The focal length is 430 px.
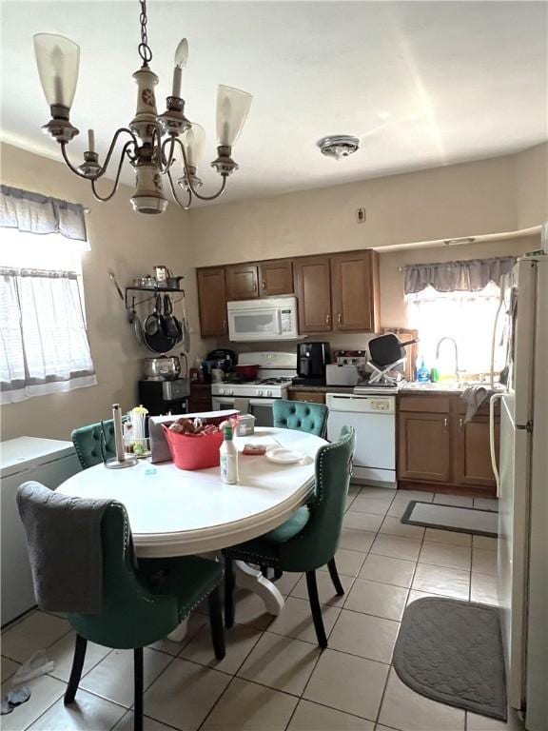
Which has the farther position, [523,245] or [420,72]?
[523,245]

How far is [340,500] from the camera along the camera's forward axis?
6.44 feet

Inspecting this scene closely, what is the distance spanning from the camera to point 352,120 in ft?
8.53

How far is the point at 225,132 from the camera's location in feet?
5.25

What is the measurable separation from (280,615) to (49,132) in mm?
2289

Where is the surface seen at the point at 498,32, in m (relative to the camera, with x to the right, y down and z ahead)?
(0.96, -1.43, 1.83)

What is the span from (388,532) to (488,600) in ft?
2.68

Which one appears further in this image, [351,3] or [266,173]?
[266,173]

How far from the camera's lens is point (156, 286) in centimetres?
371

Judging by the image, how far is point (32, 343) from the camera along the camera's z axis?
281 centimetres

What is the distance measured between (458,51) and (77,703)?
3.21 metres

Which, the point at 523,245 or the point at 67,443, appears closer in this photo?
the point at 67,443

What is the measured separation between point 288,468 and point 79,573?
3.19ft

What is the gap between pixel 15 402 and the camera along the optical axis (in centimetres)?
273

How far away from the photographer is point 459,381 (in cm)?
386

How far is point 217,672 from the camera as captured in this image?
1.82 metres

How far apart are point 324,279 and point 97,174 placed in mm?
2668

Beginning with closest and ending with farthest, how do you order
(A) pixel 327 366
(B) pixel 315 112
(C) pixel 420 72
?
1. (C) pixel 420 72
2. (B) pixel 315 112
3. (A) pixel 327 366

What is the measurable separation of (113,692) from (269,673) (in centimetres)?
64

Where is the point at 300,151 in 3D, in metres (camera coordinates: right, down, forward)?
(0.19, -1.53, 3.06)

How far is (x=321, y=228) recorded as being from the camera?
156 inches

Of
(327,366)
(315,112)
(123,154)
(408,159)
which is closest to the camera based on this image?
(123,154)

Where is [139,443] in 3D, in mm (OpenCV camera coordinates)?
(-734, 423, 2332)
